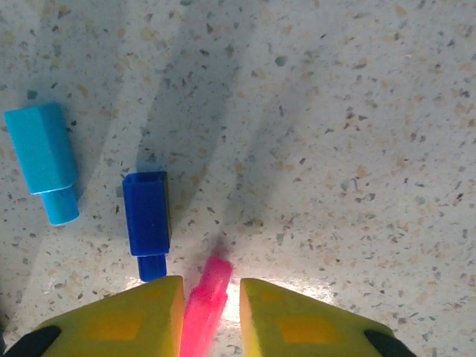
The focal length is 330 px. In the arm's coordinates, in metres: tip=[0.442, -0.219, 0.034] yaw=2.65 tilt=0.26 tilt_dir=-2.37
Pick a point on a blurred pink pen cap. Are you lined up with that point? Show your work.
Blurred pink pen cap: pixel (206, 311)
Going straight down, the gripper lands at: (206, 265)
Offset right in the picture ≈ -0.001 m
Offset up in the picture ≈ -0.014 m
Picture right, in the arm's axes = (cos(yaw), sin(yaw)) = (cos(2.65), sin(2.65)) = (-0.882, 0.472)
Picture up, in the arm's axes = (-sin(yaw), cos(yaw)) = (-0.472, -0.882)
Move = offset right × picture right + offset up × picture up = -0.001 × (-0.882, 0.472) + (-0.014) × (-0.472, -0.882) = (0.007, 0.012) m
Target = tip + move = (0.442, -0.219) + (0.007, 0.012) = (0.449, -0.207) m
Distance to move = √(0.007² + 0.012²) = 0.014 m
Lined up (within 0.02 m)? 0.014 < 0.02, so yes
